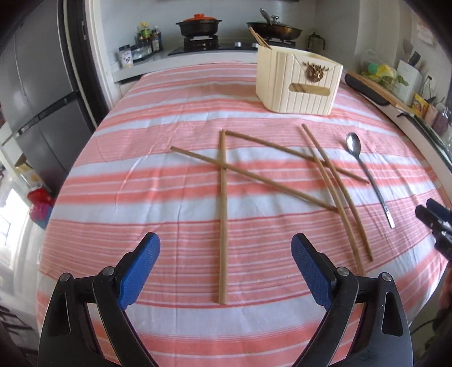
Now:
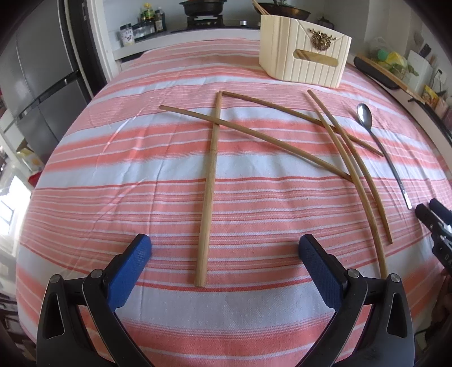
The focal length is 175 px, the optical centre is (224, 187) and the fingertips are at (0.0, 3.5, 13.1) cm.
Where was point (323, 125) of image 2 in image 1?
[315, 161]
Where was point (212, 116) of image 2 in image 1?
[219, 159]
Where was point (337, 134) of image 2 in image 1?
[327, 168]
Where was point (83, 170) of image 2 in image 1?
[103, 206]
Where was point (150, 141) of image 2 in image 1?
[165, 182]
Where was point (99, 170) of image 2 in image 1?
[120, 209]
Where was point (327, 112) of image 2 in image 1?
[318, 147]
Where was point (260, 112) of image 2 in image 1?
[260, 152]
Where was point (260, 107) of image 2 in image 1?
[259, 146]
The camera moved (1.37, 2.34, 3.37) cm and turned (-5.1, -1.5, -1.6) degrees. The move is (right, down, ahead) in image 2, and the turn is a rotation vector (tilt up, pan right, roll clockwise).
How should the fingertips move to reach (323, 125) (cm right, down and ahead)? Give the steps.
In image 1: (315, 161)
Lens distortion: too large to triangulate
Estimated depth ≈ 18.2 cm
Right of the camera ≈ 12.3 cm
Down from the camera ≈ -7.6 cm
Offset = (right, down, depth) - fingertips = (12.3, -7.6, 18.2) - (0.0, 3.5, 13.1) = (12.3, -11.1, 5.1) cm
Is that point where the fingertips would close? no
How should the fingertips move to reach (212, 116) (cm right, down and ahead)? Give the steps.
In image 1: (219, 159)
Lens distortion: too large to triangulate
Estimated depth ≈ 18.9 cm
Right of the camera ≈ -1.4 cm
Down from the camera ≈ -8.1 cm
Offset = (right, down, depth) - fingertips = (-1.4, -8.1, 18.9) - (0.0, 3.5, 13.1) = (-1.4, -11.6, 5.8) cm
Is that point where the fingertips would close? no
